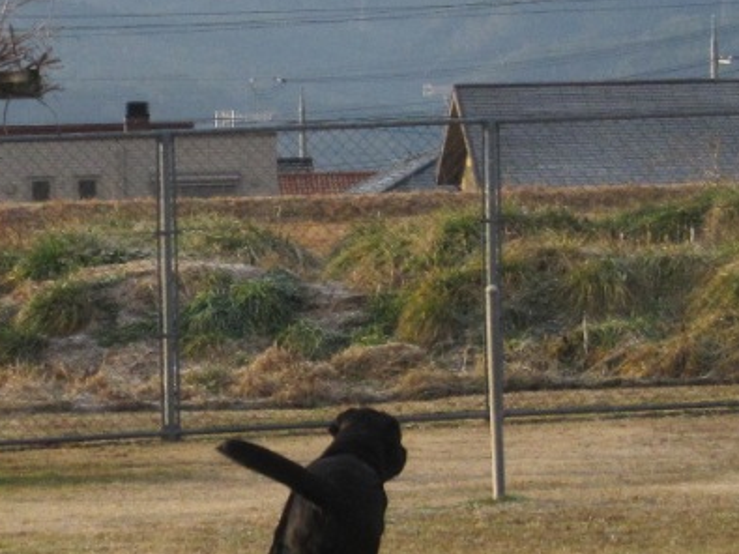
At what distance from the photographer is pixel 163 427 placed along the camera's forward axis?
1450 cm

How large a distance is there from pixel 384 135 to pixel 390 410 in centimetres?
407

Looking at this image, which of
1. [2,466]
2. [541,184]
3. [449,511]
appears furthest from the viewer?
[541,184]

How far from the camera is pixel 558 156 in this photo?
3548 cm

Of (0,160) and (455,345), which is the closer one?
(455,345)

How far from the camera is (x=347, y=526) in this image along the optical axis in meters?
7.09

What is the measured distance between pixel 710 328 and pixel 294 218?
9.19 m

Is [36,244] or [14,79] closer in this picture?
[14,79]

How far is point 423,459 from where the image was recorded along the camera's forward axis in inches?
518

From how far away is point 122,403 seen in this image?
53.8 ft

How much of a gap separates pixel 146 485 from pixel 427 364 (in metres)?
5.14

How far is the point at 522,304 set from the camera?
17819mm

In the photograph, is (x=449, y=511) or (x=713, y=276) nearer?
(x=449, y=511)

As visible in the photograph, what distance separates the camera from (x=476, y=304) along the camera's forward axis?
17.7 m

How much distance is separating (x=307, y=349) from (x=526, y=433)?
325cm

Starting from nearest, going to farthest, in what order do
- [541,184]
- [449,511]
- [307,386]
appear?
1. [449,511]
2. [307,386]
3. [541,184]

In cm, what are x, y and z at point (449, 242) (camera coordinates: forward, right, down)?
(1879, 67, -29)

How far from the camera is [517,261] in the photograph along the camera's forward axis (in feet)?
59.3

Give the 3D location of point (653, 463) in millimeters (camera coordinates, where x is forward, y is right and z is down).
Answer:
(12650, 1611, 1055)

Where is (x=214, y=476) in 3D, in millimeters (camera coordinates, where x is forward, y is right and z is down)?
(12625, -868, 1116)

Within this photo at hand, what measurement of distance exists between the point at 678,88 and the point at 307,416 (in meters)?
29.0

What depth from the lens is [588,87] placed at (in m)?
42.9

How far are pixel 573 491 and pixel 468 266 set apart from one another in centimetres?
686
